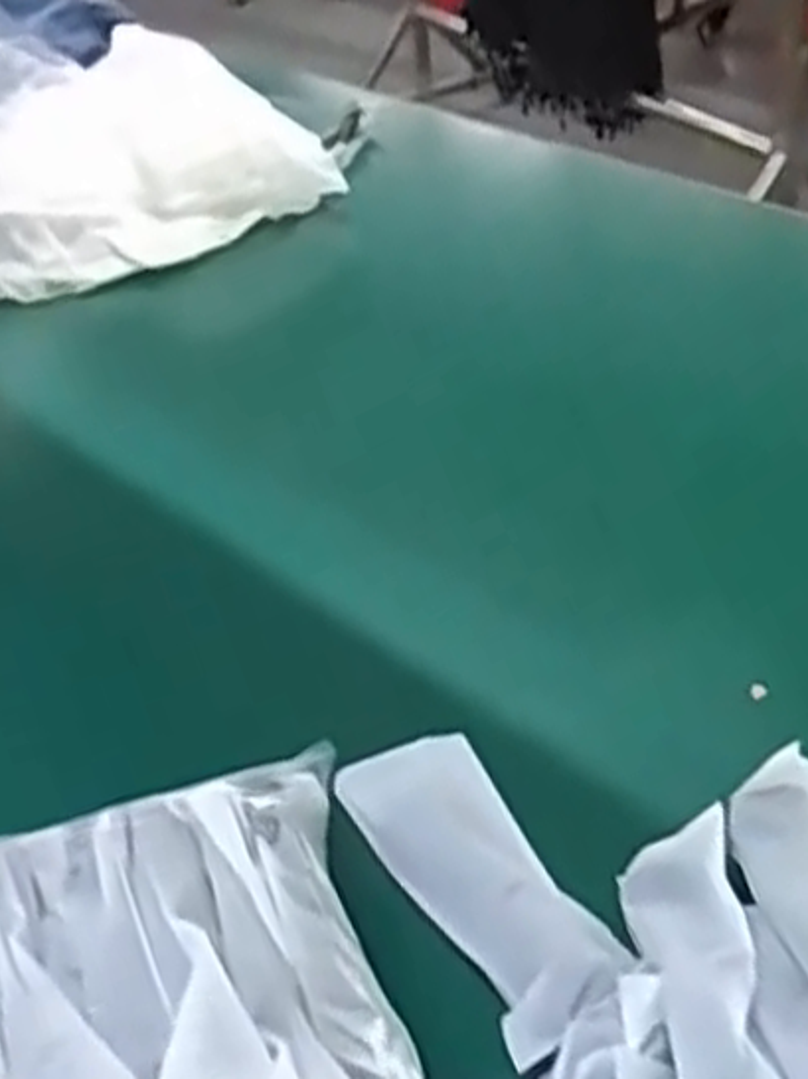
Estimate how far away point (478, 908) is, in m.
0.51
